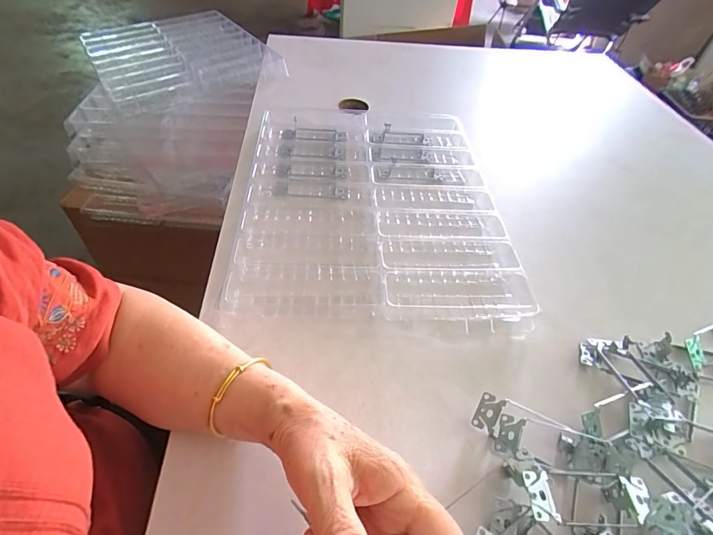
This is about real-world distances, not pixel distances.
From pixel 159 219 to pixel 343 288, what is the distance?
24.23 inches

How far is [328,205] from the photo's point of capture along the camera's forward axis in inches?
21.37

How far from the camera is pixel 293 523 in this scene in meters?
0.30

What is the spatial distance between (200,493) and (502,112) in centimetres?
114.3

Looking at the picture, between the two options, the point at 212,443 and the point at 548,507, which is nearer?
the point at 548,507

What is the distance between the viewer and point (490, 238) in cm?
48.0

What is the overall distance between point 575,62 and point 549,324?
796 mm

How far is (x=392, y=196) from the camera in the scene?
57.5cm

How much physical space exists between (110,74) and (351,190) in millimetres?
597

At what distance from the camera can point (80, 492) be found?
0.681ft

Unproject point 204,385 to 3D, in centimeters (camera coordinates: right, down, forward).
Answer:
(-11.6, 9.1, 29.5)

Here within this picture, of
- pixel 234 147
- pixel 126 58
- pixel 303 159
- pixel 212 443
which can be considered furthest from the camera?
pixel 126 58

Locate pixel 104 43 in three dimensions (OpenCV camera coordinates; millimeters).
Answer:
(-591, -525, 903)

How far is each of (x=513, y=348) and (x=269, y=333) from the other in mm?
260

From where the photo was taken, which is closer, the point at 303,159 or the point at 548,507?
the point at 548,507

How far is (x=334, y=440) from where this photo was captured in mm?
235

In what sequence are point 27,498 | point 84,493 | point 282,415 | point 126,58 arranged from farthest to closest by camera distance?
point 126,58, point 282,415, point 84,493, point 27,498

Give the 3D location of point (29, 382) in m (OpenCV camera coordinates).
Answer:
(-0.177, 0.062, 0.209)

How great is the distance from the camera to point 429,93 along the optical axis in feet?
3.12

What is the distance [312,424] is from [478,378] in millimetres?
208

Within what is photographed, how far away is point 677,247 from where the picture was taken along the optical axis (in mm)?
520

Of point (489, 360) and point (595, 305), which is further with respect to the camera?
point (595, 305)

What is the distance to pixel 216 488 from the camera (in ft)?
1.02
